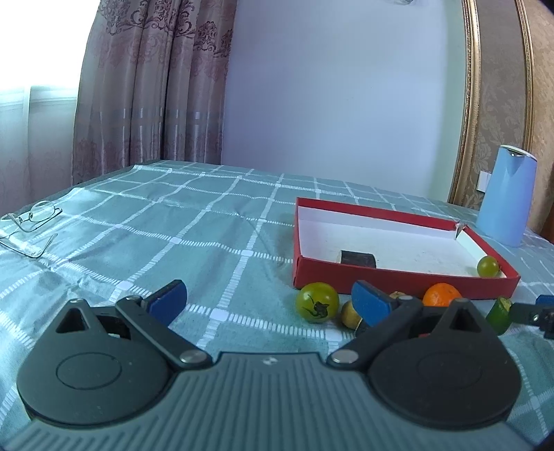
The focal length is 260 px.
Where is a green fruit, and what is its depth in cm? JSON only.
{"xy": [318, 298], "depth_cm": 18.1}
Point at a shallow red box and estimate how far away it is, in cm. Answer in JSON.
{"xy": [418, 251], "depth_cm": 32.8}
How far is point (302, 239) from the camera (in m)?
0.328
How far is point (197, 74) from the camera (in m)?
1.083
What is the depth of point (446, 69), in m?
0.833
